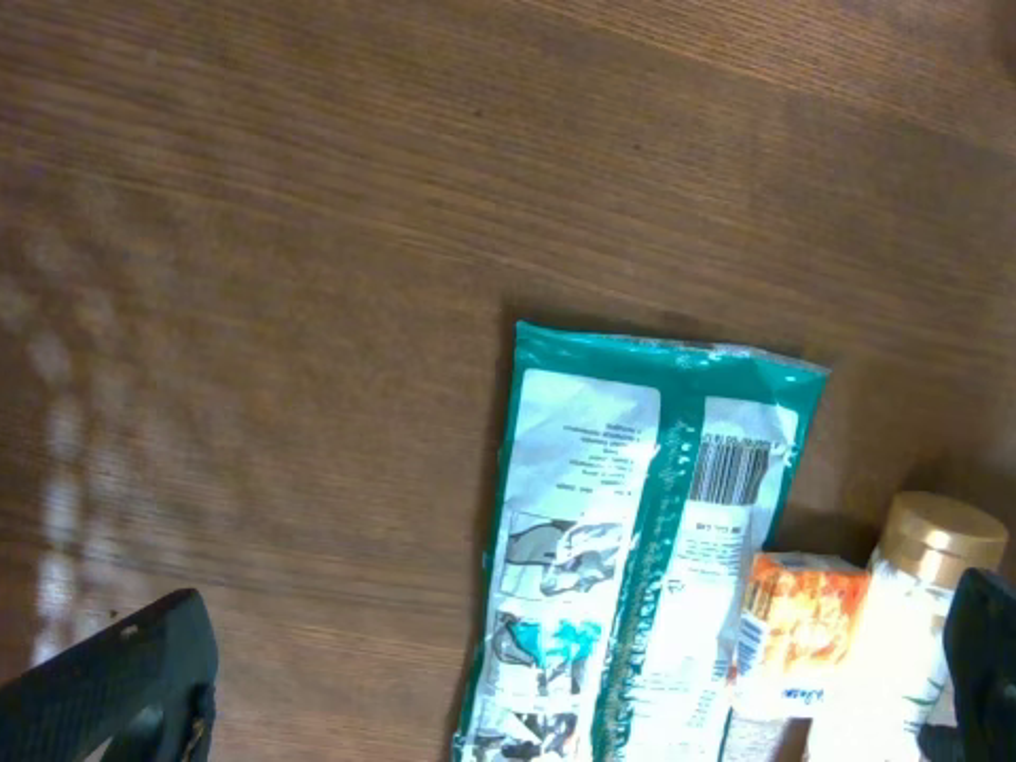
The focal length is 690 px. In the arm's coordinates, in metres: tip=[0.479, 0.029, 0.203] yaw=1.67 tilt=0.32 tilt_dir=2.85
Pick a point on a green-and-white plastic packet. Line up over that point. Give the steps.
Green-and-white plastic packet: at (655, 424)
Spot straight below the gripper: (504, 384)
Offset right in the picture ≈ 0.063 m
Offset up in the picture ≈ -0.015 m
Picture right, in the arm's axes = (cos(yaw), sin(yaw)) = (cos(1.67), sin(1.67)) = (-0.099, 0.995)
Picture up, in the arm's axes = (-sin(yaw), cos(yaw)) = (-0.995, -0.099)
Move = offset right × picture right + offset up × picture up = 0.063 × (-0.099, 0.995) + (-0.015) × (-0.995, -0.099) = (0.009, 0.064) m
Goal = tip + move = (0.479, 0.029) + (0.009, 0.064) = (0.488, 0.093) m
Length of the move = √(0.009² + 0.064²) = 0.065 m
Lined up to begin with (within 0.02 m)? 0.065 ≥ 0.02, so no
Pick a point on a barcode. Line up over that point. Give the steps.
Barcode: at (735, 458)
Spot straight below the gripper: (504, 384)
Offset right in the picture ≈ 0.100 m
Offset up in the picture ≈ -0.032 m
Picture right, in the arm's axes = (cos(yaw), sin(yaw)) = (cos(1.67), sin(1.67)) = (-0.099, 0.995)
Picture up, in the arm's axes = (-sin(yaw), cos(yaw)) = (-0.995, -0.099)
Move = offset right × picture right + offset up × picture up = 0.100 × (-0.099, 0.995) + (-0.032) × (-0.995, -0.099) = (0.022, 0.103) m
Goal = tip + move = (0.479, 0.029) + (0.022, 0.103) = (0.501, 0.132) m
Length of the move = √(0.022² + 0.103²) = 0.105 m
Lined up to begin with (within 0.02 m)? 0.105 ≥ 0.02, so no
